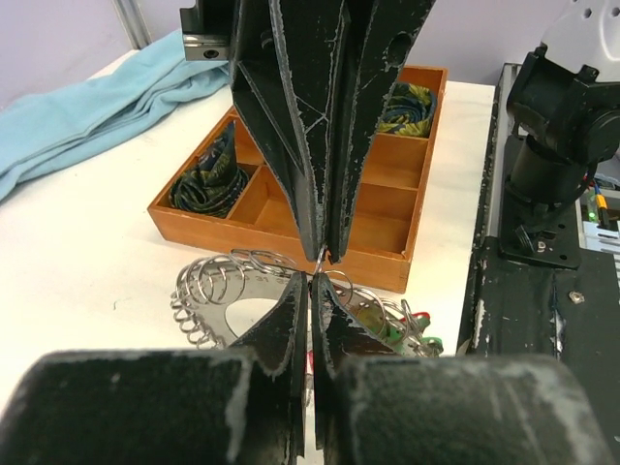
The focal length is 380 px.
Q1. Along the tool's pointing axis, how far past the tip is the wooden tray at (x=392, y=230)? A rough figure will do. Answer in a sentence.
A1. Ignoring sideways offset, the wooden tray is ahead of the fingertips along the approach axis by 17 centimetres.

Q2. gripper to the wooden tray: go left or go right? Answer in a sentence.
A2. Compared with the jaws, the wooden tray is off to the right.

